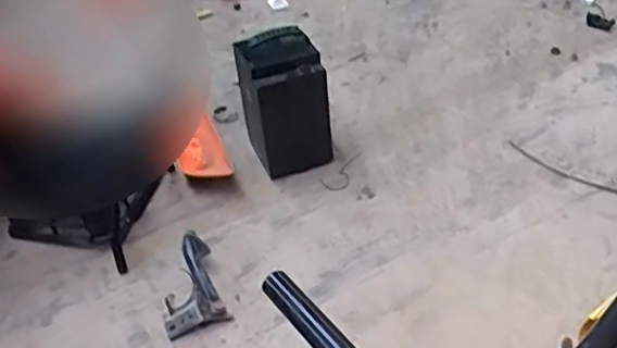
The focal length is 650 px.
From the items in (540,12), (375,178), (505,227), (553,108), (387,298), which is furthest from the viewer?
(540,12)

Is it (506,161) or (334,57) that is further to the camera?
(334,57)

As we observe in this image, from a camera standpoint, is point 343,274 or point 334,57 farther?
point 334,57

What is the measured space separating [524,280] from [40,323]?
889mm

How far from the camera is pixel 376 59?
1980mm

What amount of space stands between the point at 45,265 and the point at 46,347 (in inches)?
8.01

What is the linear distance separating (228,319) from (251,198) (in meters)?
0.35

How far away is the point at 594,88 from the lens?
1716 mm

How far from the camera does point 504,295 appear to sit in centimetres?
119.9

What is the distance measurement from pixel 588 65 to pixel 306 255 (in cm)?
106.6

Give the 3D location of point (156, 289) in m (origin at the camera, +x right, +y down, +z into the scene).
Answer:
(-0.286, 0.218, 1.224)

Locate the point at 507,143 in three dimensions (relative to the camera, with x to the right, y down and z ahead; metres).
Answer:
(0.483, -0.075, 1.570)

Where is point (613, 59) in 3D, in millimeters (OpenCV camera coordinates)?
(878, -330, 1869)

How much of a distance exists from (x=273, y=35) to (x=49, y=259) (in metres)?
0.66

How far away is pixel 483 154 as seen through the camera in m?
1.54

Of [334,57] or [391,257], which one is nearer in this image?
[391,257]

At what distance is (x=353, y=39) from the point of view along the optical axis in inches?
86.24

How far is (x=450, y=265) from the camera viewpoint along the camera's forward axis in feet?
4.06

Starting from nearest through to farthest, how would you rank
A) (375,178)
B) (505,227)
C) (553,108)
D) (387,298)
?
1. (387,298)
2. (505,227)
3. (375,178)
4. (553,108)

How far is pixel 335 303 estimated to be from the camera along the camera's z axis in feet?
3.91

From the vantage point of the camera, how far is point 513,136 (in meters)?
1.59

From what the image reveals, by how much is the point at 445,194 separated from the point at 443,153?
0.17 meters

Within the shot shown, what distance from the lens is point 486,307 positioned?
3.883ft
